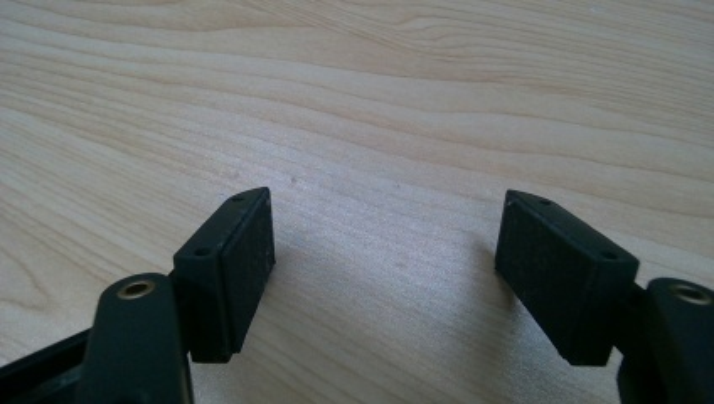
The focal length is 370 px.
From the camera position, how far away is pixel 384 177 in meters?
0.12

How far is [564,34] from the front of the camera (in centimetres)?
15.2

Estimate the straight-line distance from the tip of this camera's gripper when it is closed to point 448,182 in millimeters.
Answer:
25

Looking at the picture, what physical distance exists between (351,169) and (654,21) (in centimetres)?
15.0

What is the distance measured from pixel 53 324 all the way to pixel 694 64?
23.5 cm

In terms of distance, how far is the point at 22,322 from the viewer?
3.82 inches

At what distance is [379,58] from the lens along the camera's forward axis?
0.14 metres

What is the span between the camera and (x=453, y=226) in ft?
0.36

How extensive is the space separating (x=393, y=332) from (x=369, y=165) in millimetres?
53

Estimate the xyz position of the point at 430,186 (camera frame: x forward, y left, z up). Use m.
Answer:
(0.117, -0.024, 0.005)

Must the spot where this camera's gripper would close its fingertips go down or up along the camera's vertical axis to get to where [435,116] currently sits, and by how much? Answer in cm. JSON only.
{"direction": "up", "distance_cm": 3.7}

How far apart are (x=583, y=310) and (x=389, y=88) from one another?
0.10 metres

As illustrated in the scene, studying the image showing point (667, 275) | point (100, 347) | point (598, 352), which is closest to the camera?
point (100, 347)

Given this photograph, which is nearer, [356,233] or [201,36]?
[356,233]

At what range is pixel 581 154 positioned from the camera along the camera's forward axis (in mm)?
123

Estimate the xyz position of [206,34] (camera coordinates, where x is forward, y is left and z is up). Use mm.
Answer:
(152, 63, 70)

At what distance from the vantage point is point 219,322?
5.9 cm

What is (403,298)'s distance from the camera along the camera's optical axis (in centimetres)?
10.0

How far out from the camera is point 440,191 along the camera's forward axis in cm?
11.6

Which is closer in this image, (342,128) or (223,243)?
(223,243)

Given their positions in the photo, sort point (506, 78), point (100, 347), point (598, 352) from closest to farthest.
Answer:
point (100, 347) → point (598, 352) → point (506, 78)

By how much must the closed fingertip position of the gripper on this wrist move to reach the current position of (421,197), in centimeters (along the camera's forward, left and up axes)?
(0.2, -1.2, 0.8)

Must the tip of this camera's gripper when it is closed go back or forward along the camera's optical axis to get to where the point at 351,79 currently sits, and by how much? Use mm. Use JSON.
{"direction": "forward", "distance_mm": 27}

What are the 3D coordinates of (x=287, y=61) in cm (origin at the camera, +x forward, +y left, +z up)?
(14.4, 2.7, 5.5)

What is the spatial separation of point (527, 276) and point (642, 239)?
0.179ft

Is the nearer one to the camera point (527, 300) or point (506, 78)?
point (527, 300)

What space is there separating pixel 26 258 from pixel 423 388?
0.384 ft
